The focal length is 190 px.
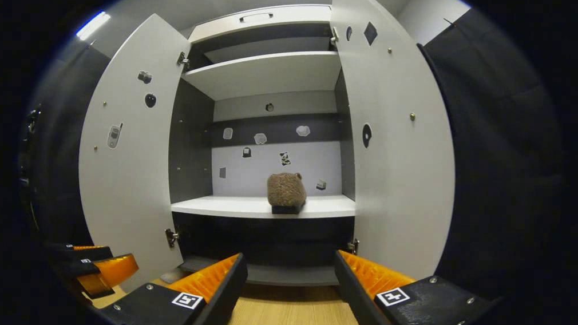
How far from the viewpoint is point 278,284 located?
0.335 meters

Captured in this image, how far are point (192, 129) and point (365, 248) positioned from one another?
0.642 m

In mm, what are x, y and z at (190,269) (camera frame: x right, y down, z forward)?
(-278, 339, 372)

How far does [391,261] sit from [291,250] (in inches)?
15.81

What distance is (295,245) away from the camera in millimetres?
556

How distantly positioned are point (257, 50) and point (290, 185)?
0.597 meters

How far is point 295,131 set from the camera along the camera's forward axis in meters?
0.711

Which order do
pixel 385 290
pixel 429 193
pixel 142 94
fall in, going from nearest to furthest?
1. pixel 385 290
2. pixel 429 193
3. pixel 142 94

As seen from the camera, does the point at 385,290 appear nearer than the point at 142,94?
Yes

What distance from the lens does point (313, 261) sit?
432mm

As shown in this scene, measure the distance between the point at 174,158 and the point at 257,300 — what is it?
1.747 feet

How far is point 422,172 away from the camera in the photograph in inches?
5.35

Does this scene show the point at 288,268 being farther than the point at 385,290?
Yes

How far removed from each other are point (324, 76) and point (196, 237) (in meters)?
0.780

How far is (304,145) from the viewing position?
0.707 m

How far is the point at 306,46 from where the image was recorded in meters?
0.563

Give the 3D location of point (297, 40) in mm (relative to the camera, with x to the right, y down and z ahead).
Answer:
(31, -501, 520)

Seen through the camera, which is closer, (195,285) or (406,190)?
(195,285)

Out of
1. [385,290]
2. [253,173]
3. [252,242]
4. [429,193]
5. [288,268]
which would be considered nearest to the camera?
[385,290]

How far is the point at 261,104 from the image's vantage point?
0.724 meters

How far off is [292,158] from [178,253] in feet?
1.831

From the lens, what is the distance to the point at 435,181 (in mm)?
116

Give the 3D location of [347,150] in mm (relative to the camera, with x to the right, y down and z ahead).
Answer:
(189, -46, 574)
